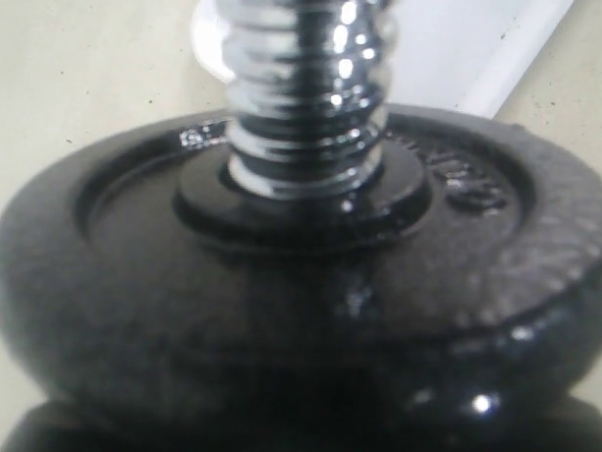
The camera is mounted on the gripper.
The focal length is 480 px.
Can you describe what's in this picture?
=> It is a close-up of a round black weight plate with a shiny threaded metal bar through its center, on a pale surface with something white behind it.
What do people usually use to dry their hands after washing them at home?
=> A towel
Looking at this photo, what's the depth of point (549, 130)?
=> 28.2 centimeters.
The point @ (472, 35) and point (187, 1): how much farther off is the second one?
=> 6.0 centimeters.
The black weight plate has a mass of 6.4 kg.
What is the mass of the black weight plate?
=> The black weight plate has a mass of 6.4 kg.
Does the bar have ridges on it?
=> Yes, it does.
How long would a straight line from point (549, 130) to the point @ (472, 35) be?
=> 7.2 centimeters.
